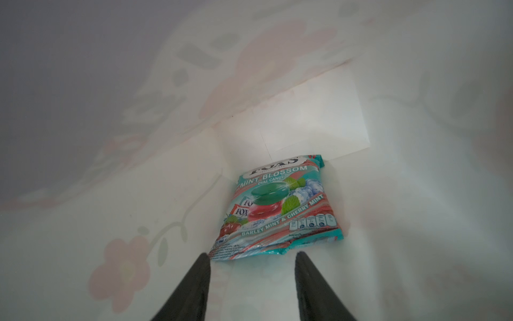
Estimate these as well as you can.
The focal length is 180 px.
- the teal-pink snack pouch located at (277, 205) distance along gripper axis: 4.0 in
- the teal-pink snack pouch located at (277, 205) lateral side: right
